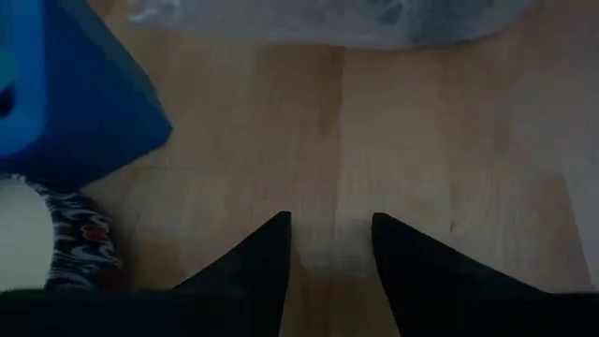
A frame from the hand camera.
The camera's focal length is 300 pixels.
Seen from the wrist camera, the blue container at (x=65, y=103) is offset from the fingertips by 8.2 centimetres left.
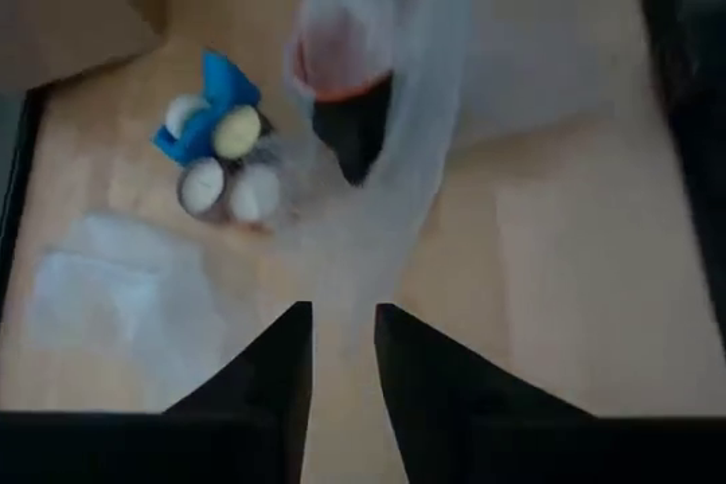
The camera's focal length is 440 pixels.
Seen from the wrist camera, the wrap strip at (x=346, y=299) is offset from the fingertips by 2.8 centimetres right.
